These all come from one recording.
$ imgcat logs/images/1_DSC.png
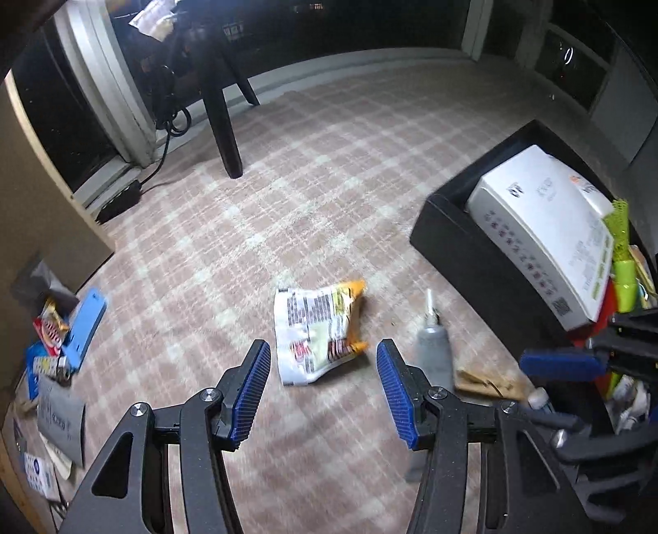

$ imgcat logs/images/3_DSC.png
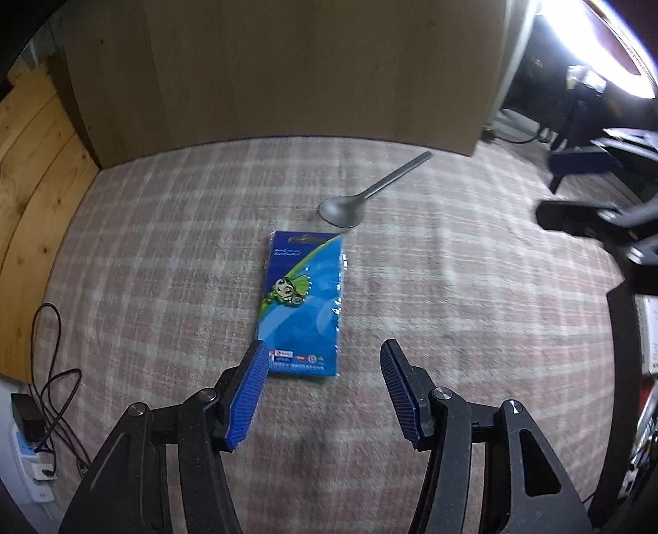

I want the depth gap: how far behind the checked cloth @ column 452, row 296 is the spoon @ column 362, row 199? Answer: 3.5 cm
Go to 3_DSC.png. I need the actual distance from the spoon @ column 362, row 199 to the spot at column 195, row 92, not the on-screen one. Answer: 26.2 cm
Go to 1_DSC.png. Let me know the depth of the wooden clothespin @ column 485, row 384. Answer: 12.5 cm
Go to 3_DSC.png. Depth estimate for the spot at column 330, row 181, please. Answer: 22.0 cm
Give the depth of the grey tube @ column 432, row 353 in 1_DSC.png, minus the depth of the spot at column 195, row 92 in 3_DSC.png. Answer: -9.2 cm
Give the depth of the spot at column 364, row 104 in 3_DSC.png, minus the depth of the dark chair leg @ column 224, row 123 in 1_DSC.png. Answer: 5.6 cm
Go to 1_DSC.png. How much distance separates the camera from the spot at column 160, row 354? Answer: 14.7 cm
